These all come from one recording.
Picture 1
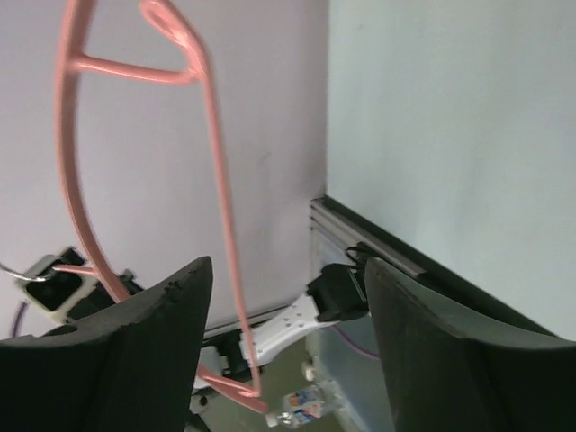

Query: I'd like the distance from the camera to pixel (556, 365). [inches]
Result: Approximately 1.8 in
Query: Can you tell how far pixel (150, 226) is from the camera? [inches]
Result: Approximately 28.8 in
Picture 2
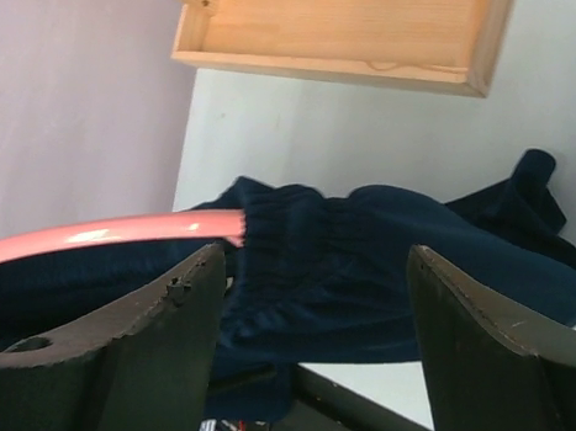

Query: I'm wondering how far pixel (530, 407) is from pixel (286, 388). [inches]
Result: Approximately 24.1 in
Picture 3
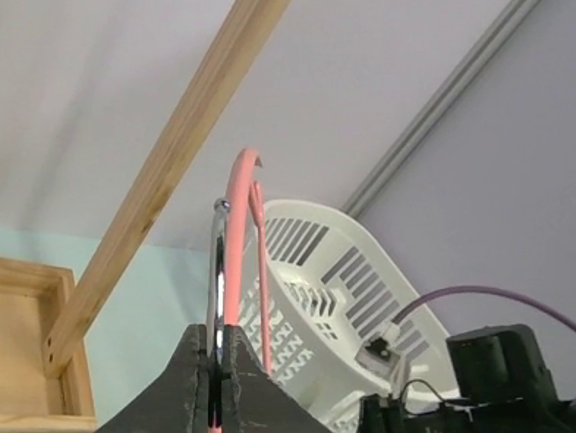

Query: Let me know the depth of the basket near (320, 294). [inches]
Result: Approximately 42.9 in
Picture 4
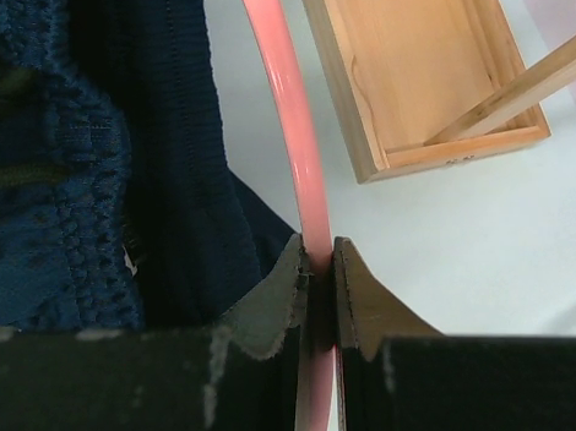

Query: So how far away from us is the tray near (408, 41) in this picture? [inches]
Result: Approximately 22.6 in
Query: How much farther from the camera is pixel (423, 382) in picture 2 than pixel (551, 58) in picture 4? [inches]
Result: 5.9 in
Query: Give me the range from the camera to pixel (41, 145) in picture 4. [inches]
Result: Approximately 5.8 in
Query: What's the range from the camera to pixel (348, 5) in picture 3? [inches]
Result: Approximately 31.6 in
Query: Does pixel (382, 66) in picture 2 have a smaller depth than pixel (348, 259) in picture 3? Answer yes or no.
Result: Yes
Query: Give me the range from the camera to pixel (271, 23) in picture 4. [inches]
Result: Approximately 4.3 in
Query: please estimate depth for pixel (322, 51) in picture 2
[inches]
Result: Approximately 25.3 in
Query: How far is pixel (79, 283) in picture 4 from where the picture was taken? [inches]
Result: Approximately 6.1 in
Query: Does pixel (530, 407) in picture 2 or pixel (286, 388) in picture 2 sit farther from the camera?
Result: Pixel (286, 388) in picture 2
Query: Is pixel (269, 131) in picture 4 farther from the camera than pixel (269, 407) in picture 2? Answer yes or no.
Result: No
